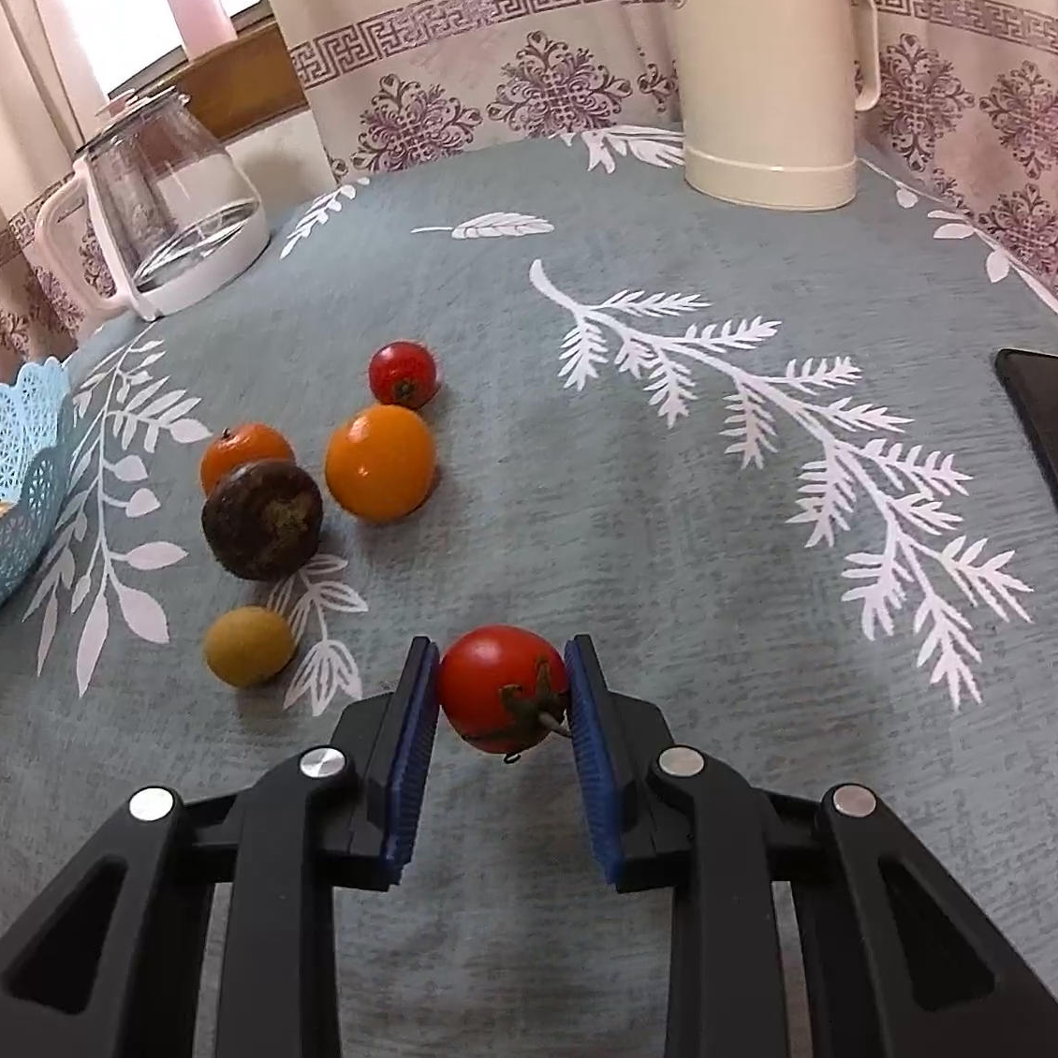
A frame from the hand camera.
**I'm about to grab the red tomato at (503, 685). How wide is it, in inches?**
1.0 inches

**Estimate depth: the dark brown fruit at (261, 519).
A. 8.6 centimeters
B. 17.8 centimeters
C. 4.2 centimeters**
B. 17.8 centimeters

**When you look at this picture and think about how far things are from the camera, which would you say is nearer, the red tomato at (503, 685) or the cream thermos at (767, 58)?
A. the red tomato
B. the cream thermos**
A. the red tomato

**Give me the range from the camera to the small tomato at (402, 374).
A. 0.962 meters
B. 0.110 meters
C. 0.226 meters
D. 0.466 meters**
C. 0.226 meters

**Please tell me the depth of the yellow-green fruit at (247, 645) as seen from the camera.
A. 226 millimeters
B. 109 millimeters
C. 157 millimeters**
C. 157 millimeters

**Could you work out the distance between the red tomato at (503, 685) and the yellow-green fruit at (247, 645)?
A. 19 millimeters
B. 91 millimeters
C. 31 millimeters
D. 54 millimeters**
B. 91 millimeters

